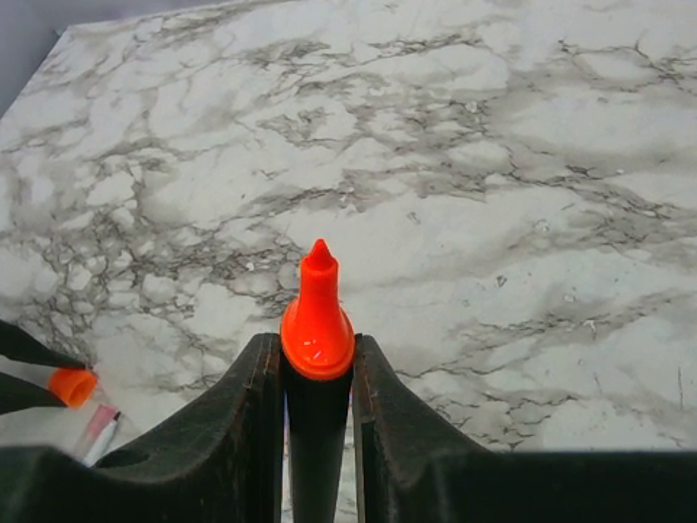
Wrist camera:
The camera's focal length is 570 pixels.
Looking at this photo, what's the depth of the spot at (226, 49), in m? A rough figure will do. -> It's about 0.59 m away.
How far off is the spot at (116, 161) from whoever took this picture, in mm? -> Approximately 564 mm.
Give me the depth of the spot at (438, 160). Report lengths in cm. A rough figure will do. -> About 42 cm from the camera.
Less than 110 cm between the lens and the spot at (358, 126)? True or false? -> True.
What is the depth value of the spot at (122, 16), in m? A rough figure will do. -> The spot at (122, 16) sits about 0.73 m away.
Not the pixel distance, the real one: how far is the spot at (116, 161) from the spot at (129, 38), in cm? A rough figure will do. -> ~21 cm
